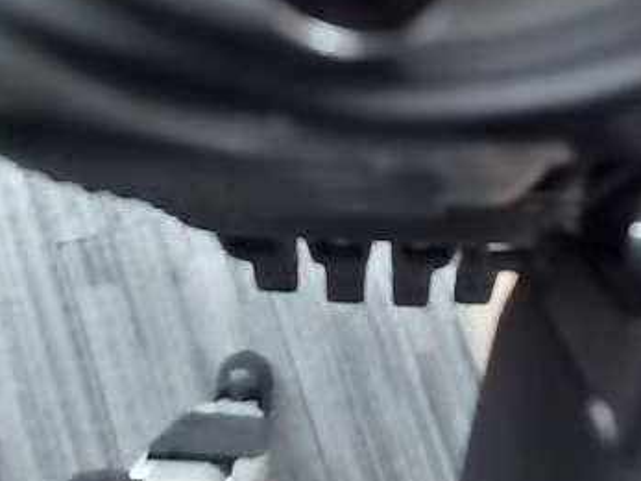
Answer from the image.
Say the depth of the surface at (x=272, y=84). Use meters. approx. 0.052 m
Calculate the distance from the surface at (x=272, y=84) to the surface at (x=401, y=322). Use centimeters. approx. 53.9 cm
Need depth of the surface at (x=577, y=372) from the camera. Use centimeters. approx. 5.6 cm
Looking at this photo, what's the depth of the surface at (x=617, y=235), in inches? approx. 2.2 in
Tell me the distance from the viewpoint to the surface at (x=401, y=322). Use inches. approx. 22.6 in
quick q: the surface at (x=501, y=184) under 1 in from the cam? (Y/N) N
